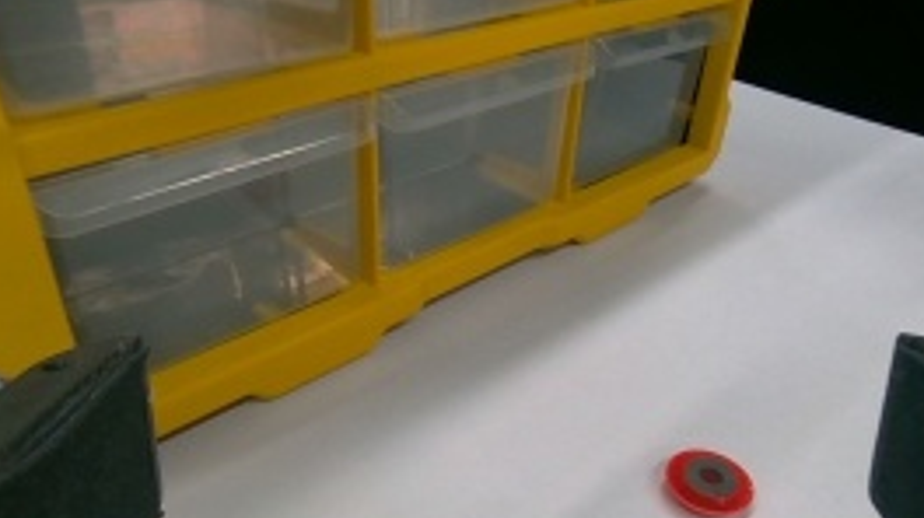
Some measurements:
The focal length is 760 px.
Jaw opening for the red disc near (708, 484)? A rough figure will do. 1 in
